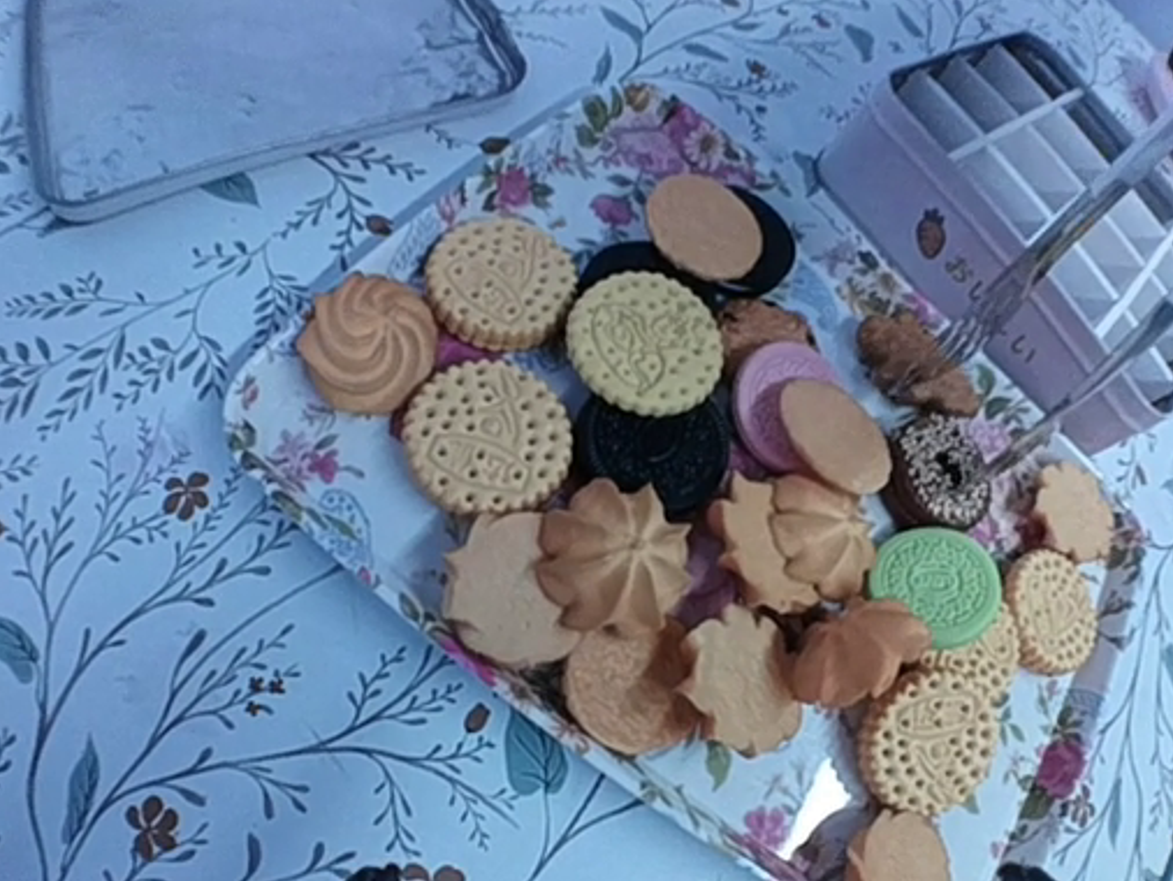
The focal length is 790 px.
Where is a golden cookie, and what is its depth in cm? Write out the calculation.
Pixel: (485, 434)
Opposite edges: (404, 442), (568, 432)
Size in the image = sqrt((568 - 404)^2 + (442 - 432)^2) = 164 px
True size ≈ 4.6 cm
Depth = focal length * true size / size in the image = 790 * 4.6 / 164 = 22.2 cm
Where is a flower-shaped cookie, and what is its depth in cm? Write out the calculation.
Pixel: (615, 562)
Opposite edges: (543, 550), (684, 564)
Size in the image = sqrt((684 - 543)^2 + (564 - 550)^2) = 142 px
True size ≈ 3.8 cm
Depth = focal length * true size / size in the image = 790 * 3.8 / 142 = 21.1 cm
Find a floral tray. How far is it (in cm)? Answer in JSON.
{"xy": [578, 175], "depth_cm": 26.6}
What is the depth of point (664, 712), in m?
0.21
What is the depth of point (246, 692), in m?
0.18
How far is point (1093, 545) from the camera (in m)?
0.29
